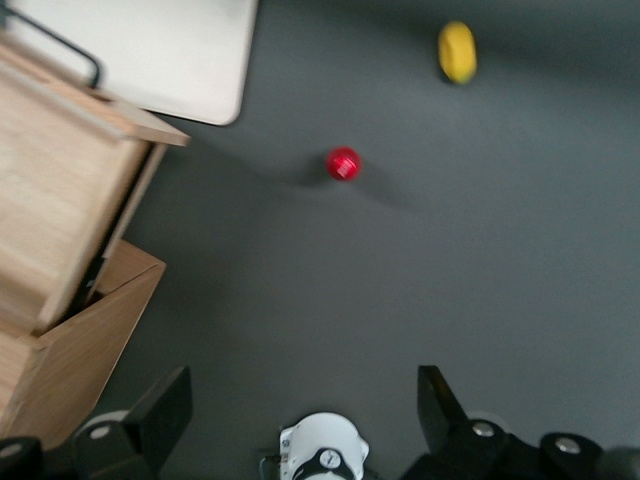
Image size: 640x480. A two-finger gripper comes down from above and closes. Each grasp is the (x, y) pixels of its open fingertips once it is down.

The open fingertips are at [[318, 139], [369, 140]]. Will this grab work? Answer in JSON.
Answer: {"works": false, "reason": "misses"}

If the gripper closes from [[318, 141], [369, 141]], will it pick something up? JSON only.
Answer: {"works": false, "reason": "misses"}

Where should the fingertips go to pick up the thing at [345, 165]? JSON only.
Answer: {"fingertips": [[327, 180], [358, 149]]}

